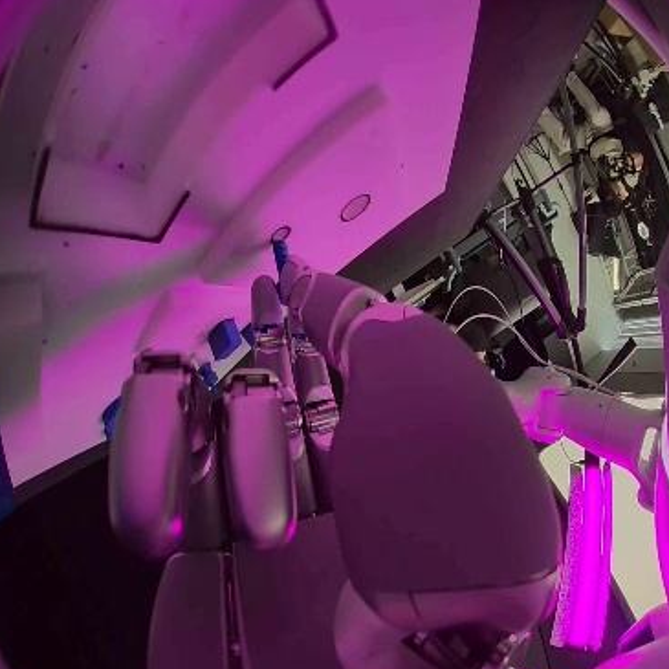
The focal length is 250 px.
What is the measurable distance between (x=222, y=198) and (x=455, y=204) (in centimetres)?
29.5

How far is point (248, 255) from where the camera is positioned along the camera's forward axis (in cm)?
13.0

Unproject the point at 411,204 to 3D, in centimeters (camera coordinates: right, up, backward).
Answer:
(6.6, 9.3, -20.1)

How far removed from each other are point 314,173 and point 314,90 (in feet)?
0.121

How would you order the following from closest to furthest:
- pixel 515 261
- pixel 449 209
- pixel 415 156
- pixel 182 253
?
pixel 182 253 → pixel 415 156 → pixel 449 209 → pixel 515 261

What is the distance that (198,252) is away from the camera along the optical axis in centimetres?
10.6

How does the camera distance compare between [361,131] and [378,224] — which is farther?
[378,224]

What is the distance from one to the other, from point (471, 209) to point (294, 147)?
380 mm

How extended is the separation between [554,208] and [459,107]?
1.502 metres

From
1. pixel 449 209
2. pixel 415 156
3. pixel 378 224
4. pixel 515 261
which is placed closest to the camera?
pixel 415 156

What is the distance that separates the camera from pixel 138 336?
0.385 feet

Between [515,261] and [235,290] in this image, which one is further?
[515,261]

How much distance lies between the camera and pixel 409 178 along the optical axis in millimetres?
157

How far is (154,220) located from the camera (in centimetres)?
5.8

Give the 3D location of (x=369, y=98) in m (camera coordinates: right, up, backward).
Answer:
(0.012, 0.074, -0.080)

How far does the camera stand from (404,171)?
14.4cm

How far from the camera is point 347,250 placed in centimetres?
20.7

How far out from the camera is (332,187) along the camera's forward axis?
4.75 inches

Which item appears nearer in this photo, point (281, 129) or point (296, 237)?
point (281, 129)

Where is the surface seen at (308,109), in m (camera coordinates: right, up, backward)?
(-0.010, 0.063, -0.073)

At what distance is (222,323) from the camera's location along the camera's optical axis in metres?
0.171

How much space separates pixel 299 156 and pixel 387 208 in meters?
0.105

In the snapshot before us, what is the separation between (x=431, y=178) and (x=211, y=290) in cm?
17.4
